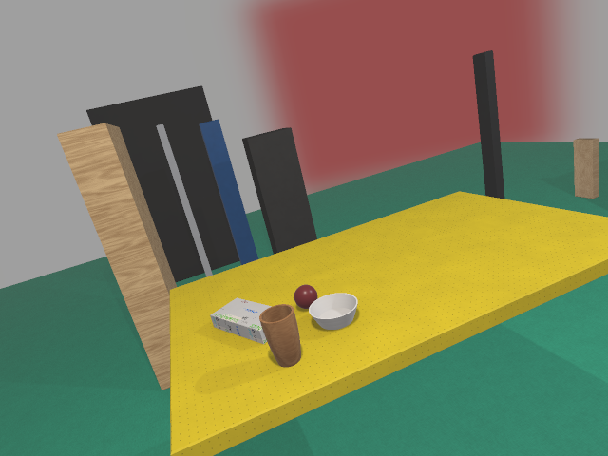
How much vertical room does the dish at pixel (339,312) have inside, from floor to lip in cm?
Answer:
2.2 centimetres
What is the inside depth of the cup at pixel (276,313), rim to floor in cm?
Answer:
7.1 centimetres
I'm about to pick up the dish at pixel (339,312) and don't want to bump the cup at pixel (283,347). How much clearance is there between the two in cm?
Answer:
4.9 centimetres
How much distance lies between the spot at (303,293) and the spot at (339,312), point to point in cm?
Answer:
7.2 centimetres
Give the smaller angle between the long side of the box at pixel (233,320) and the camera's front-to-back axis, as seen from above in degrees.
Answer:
45°
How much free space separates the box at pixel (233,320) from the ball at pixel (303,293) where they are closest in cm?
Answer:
3.2 centimetres
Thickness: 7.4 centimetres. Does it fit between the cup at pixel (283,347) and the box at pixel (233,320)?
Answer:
no
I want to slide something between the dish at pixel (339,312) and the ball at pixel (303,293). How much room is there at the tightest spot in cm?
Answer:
1.6 centimetres
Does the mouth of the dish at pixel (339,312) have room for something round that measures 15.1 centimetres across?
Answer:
no
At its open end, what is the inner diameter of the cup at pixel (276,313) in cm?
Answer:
4.3 centimetres
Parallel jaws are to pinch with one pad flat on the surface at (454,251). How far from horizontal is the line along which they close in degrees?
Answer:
90°
